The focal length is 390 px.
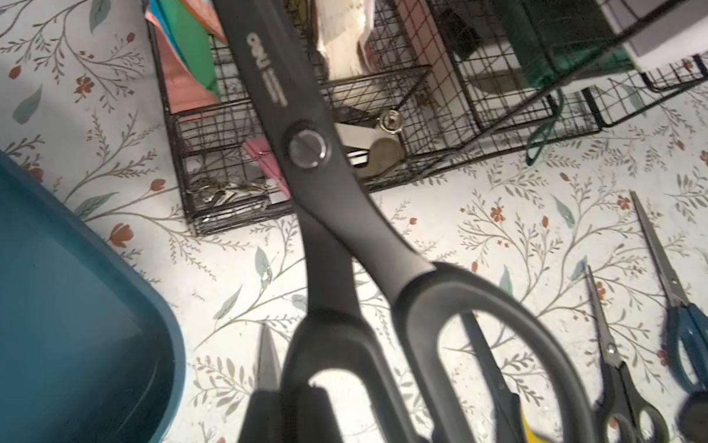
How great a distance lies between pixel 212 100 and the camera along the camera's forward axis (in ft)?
0.919

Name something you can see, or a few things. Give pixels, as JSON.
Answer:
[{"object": "big black scissors", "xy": [305, 148]}]

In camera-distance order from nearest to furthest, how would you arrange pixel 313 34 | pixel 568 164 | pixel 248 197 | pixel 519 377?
pixel 313 34
pixel 248 197
pixel 519 377
pixel 568 164

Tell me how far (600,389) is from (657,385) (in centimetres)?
5.6

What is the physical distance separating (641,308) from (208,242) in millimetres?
373

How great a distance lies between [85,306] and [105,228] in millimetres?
50

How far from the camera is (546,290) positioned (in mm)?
366

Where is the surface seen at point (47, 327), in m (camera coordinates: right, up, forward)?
(-0.196, -0.064, 0.224)

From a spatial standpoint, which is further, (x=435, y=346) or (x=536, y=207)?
(x=536, y=207)

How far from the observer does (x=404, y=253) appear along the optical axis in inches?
3.45

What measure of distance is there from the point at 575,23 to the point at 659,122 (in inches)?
12.06

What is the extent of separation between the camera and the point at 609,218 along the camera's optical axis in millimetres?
407

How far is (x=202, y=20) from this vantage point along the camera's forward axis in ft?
0.825

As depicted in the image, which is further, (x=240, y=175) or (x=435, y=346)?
(x=240, y=175)

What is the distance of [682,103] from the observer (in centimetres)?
47.5

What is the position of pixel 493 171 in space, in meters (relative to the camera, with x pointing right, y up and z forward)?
(0.118, 0.043, 0.372)

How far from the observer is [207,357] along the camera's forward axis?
10.16 inches

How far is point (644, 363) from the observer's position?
1.264 ft
